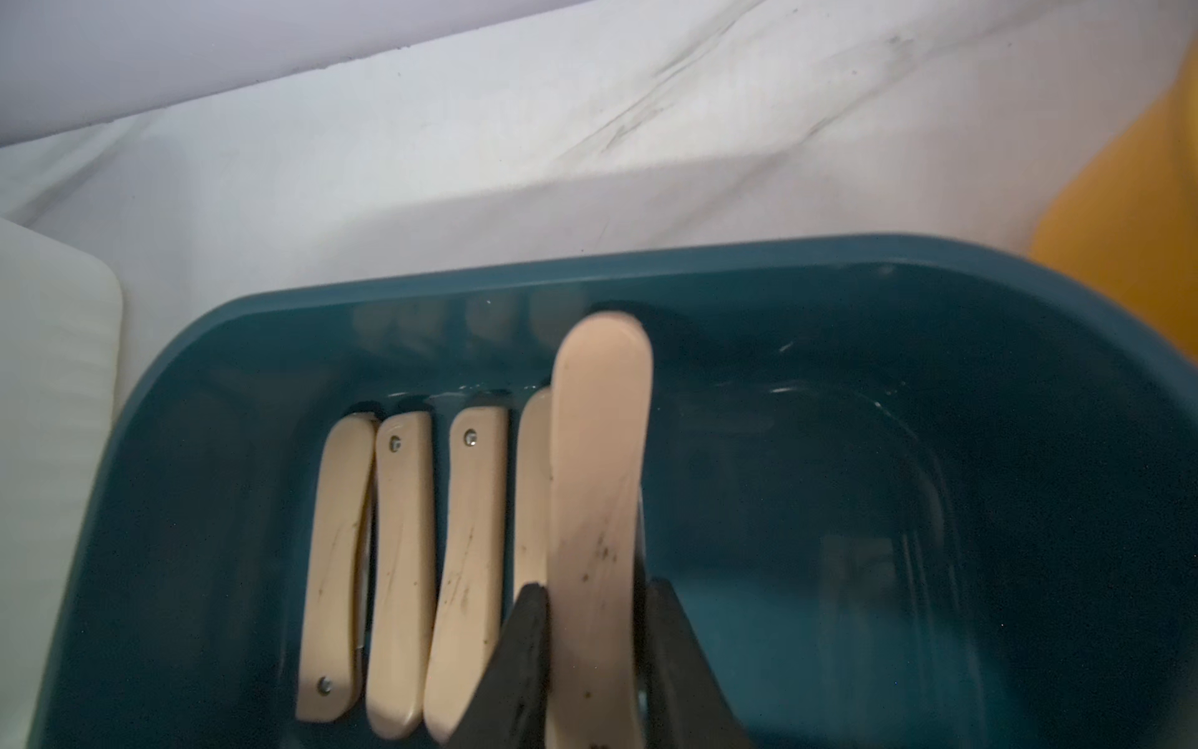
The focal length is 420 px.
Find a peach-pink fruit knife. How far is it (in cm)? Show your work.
Pixel: (600, 453)
Endpoints: (548, 529), (639, 531)
Size in pixels = sqrt((639 - 548)^2 + (531 - 529)^2) = 91 px
Physical size ≈ 1.9 cm
Distance from the camera = focal length * physical size / size in pixels = 420 * 1.9 / 91 = 8.8 cm
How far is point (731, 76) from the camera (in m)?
0.168
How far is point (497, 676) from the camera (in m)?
0.068
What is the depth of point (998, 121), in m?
0.138
